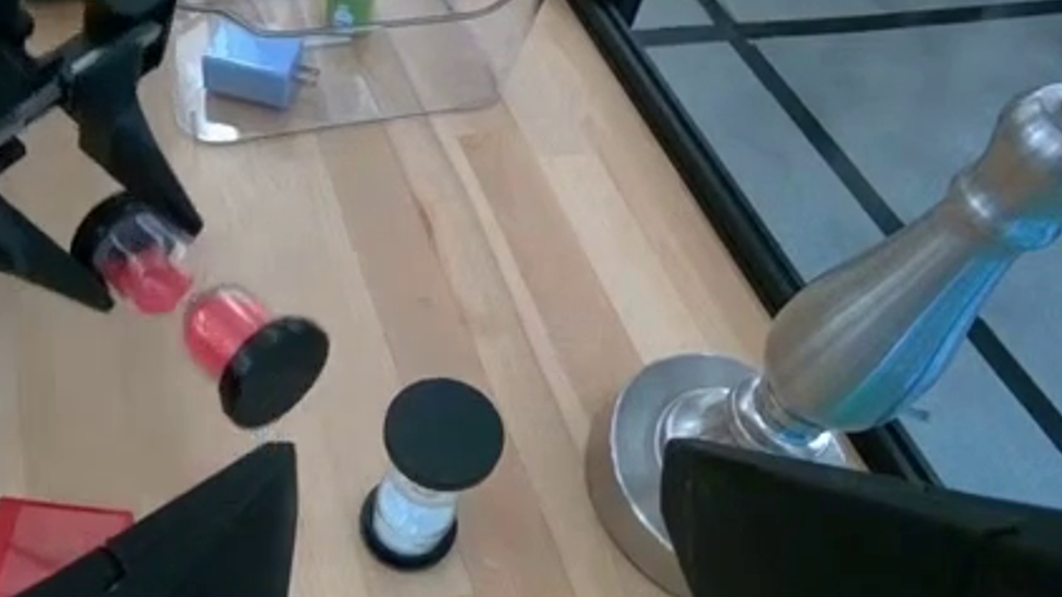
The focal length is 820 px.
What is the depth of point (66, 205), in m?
0.472
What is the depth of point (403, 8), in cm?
62.6
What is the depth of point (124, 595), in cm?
6.4
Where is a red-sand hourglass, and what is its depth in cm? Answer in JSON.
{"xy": [257, 353], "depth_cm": 28.2}
